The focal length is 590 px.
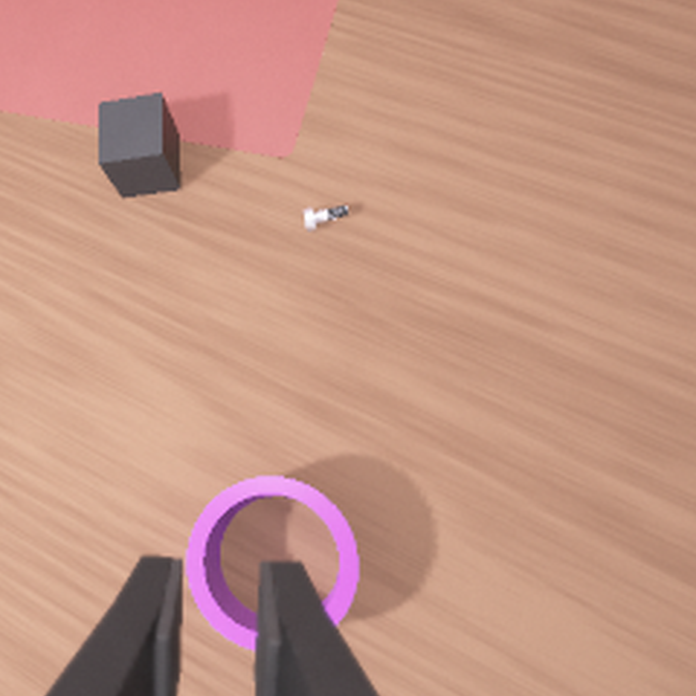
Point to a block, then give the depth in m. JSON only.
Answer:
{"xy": [140, 146], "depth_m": 0.385}

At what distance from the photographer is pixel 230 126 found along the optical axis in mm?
440

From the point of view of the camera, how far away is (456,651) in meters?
0.347

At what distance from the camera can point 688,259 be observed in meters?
0.417

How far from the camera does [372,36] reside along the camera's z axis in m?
0.460

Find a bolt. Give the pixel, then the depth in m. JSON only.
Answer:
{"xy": [323, 216], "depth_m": 0.410}

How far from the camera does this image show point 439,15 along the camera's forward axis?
46.4cm

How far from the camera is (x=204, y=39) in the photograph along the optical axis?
0.460m

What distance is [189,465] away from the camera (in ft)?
1.220

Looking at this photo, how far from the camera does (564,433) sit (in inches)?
15.17
